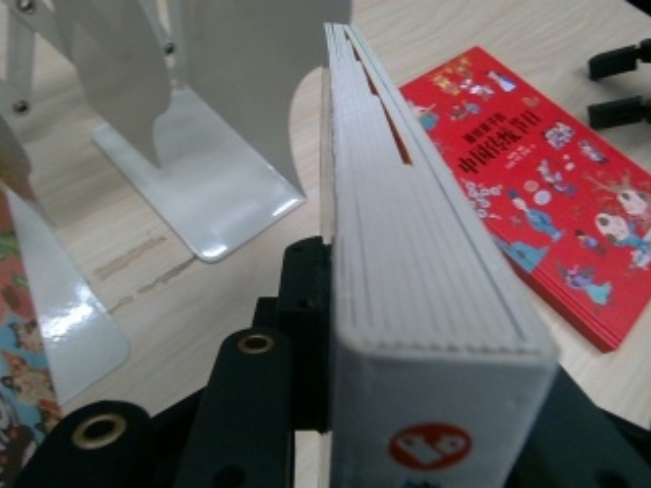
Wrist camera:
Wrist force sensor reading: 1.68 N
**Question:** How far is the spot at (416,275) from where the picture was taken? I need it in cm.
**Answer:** about 4.7 cm

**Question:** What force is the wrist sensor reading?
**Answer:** 1.68 N

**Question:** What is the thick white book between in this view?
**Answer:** The black gripper's fingers

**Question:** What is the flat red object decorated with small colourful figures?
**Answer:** It is a book with Chinese writing on its cover.

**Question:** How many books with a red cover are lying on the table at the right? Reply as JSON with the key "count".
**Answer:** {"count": 1}

